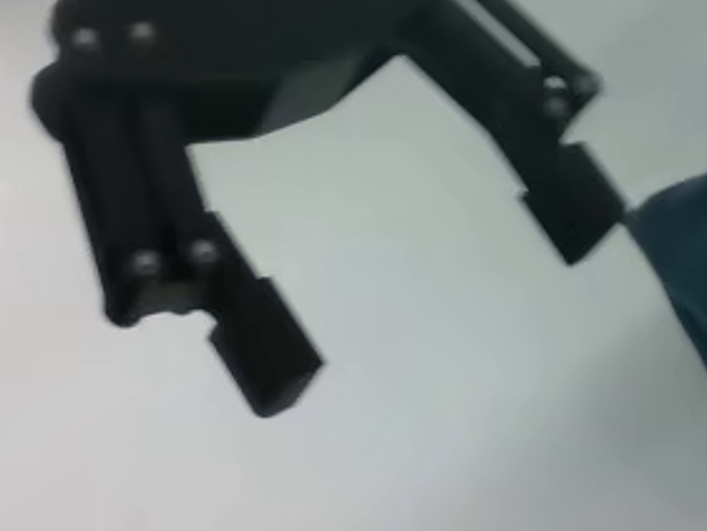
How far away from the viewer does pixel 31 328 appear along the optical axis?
1.871 ft

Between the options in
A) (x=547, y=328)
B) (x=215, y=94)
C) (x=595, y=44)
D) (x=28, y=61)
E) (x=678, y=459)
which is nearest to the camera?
(x=215, y=94)

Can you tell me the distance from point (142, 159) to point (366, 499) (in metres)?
0.20

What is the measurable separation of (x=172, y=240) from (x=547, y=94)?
0.08 metres

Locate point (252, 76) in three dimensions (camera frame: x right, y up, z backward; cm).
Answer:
(-1.7, 3.2, -25.8)

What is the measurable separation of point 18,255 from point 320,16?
36.2 centimetres

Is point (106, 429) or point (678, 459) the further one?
point (106, 429)

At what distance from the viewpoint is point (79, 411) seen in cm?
52.5

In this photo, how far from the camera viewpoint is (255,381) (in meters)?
0.25

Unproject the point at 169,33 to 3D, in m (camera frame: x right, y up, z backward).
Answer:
(-0.031, 0.039, -0.257)

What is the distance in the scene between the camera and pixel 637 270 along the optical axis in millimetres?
421

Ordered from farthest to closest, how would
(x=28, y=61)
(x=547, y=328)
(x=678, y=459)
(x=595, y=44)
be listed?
(x=28, y=61), (x=595, y=44), (x=547, y=328), (x=678, y=459)

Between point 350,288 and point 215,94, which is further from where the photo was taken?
point 350,288

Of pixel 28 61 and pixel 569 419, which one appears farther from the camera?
pixel 28 61

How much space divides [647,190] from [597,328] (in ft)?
0.16

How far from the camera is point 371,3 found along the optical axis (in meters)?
0.27

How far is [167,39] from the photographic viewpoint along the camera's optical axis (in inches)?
10.12

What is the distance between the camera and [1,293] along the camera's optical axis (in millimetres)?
596

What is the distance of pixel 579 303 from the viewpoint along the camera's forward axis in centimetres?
42.4

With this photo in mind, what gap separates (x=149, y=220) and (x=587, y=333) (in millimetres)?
194

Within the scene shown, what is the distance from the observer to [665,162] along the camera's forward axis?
17.26 inches

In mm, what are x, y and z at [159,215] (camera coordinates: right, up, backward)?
(-31, 8, -252)

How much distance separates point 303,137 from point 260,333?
0.30m
